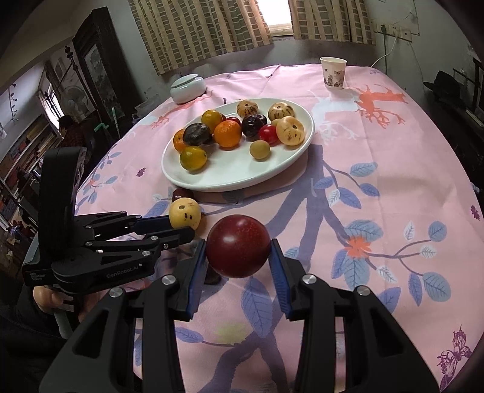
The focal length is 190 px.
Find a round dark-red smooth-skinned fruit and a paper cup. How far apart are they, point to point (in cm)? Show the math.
Round dark-red smooth-skinned fruit: pixel (237, 250), depth ~ 9.8 cm
Paper cup: pixel (333, 66), depth ~ 32.8 cm
Gap across the image ~ 42.1 cm
Depth gap = 32.8 - 9.8 = 23.0 cm
Straight-line distance = sqrt(gap across the image**2 + depth gap**2) = sqrt(42.1**2 + 23.0**2) = 48.0 cm
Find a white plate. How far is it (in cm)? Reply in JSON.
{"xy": [227, 169], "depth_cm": 26.6}
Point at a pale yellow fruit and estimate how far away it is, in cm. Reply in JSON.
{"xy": [185, 212], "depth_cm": 19.5}
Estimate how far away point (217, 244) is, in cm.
10.3
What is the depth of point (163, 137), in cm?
42.9
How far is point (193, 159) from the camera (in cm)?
26.3
